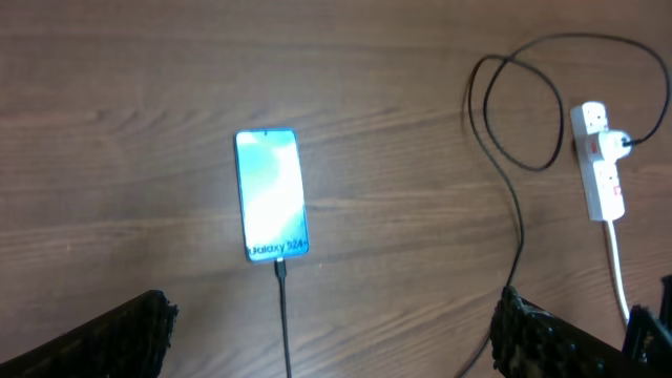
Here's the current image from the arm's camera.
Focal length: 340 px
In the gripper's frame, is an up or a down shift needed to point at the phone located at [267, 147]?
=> down
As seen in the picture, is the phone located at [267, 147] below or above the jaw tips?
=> above
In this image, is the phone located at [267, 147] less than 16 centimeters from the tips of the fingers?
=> no
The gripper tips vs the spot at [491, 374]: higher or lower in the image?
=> higher
